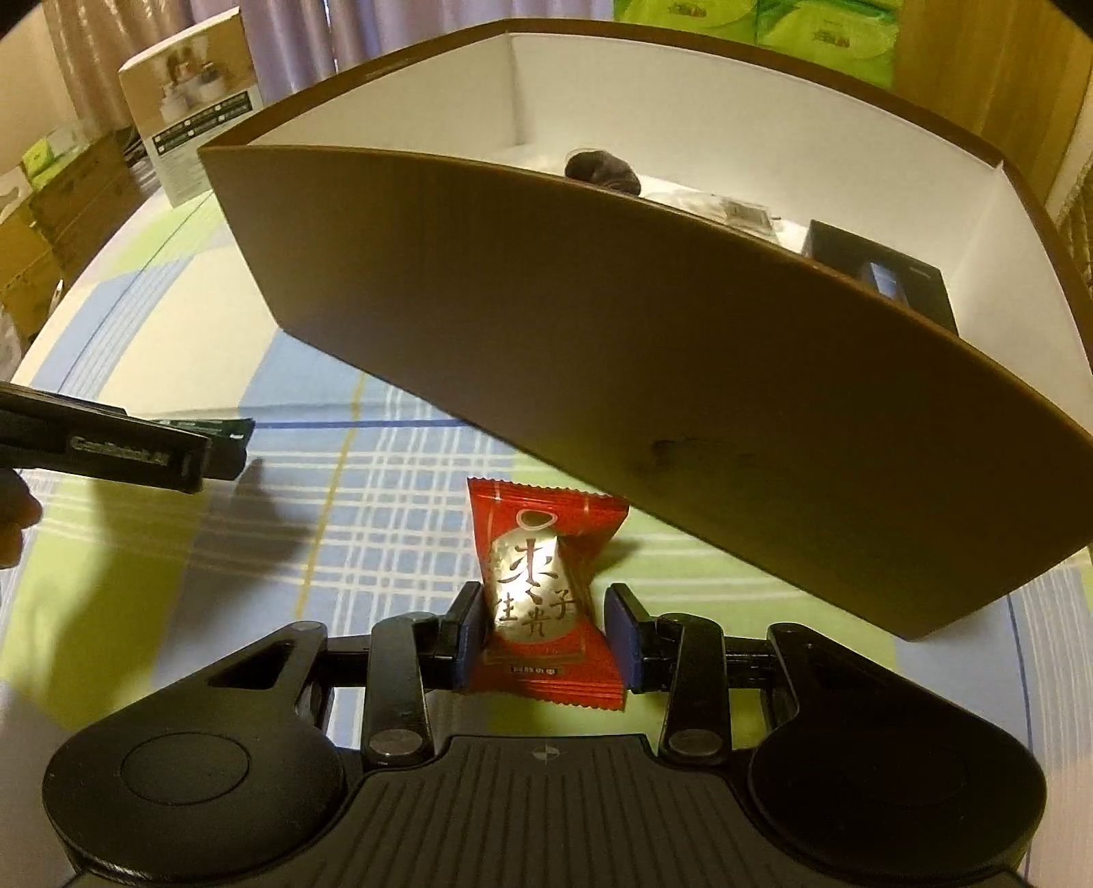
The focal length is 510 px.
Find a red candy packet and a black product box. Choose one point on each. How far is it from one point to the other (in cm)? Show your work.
Red candy packet: at (540, 541), depth: about 13.3 cm
Black product box: at (897, 275), depth: about 18.4 cm
Difference in the image plane: about 20.0 cm
Depth difference = 18.4 - 13.3 = 5.1 cm
Total distance = sqrt(difference in the image plane^2 + depth difference^2) = sqrt(20.0^2 + 5.1^2) = 20.6 cm
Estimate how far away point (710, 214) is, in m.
0.244
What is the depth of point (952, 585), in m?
0.110
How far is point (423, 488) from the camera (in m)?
0.193
